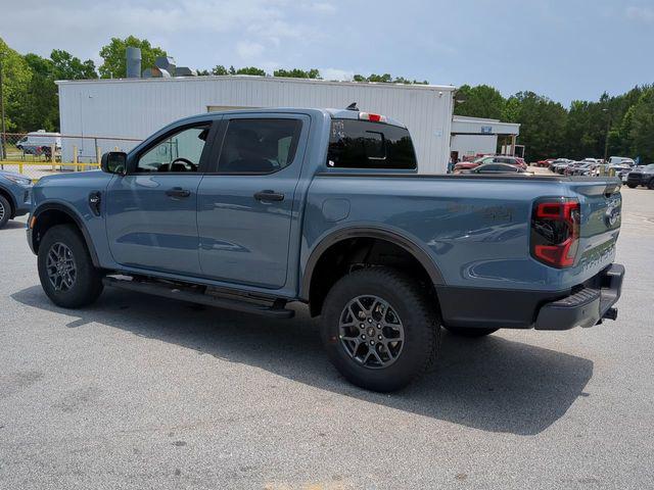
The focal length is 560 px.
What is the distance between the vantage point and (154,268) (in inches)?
199

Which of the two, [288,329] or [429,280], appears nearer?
[429,280]

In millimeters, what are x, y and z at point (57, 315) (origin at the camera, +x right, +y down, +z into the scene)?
(-2627, 693, 5441)

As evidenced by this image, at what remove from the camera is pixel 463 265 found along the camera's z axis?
3.46 meters

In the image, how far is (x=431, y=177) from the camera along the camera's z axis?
3.66 meters

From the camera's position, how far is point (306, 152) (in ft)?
13.9

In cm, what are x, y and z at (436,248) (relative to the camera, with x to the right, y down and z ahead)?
(69, 2, 352)

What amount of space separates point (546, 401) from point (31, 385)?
355 cm

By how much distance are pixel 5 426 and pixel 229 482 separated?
1.49m

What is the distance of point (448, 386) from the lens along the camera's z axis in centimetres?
409

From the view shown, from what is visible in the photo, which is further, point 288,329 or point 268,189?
point 288,329

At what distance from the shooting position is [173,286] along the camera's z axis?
4992mm

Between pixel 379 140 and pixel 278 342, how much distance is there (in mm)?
2023

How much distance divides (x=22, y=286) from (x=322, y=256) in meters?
4.34

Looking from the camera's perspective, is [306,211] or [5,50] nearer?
[306,211]

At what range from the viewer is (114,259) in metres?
5.30

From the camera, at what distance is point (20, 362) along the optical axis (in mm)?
4215

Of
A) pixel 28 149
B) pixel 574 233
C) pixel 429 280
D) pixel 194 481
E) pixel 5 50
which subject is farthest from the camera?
pixel 5 50

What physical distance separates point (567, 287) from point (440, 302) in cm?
76

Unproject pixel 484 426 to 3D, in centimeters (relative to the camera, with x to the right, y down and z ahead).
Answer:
(98, 113, 346)

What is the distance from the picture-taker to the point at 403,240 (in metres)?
3.64

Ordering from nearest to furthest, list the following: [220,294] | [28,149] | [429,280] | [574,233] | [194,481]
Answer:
[194,481] → [574,233] → [429,280] → [220,294] → [28,149]

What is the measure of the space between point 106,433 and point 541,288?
105 inches
